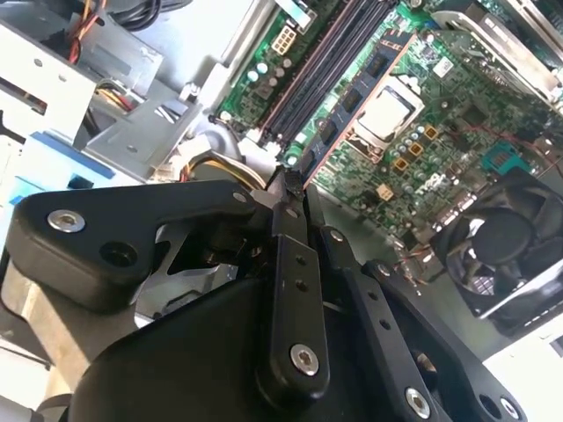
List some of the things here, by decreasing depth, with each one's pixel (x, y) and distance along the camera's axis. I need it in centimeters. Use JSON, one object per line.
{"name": "green motherboard", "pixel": [469, 125], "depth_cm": 30.8}
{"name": "black cable", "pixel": [145, 21], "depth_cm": 25.9}
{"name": "black cooling fan", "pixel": [502, 253], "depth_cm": 24.6}
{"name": "black cable", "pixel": [91, 127], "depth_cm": 21.2}

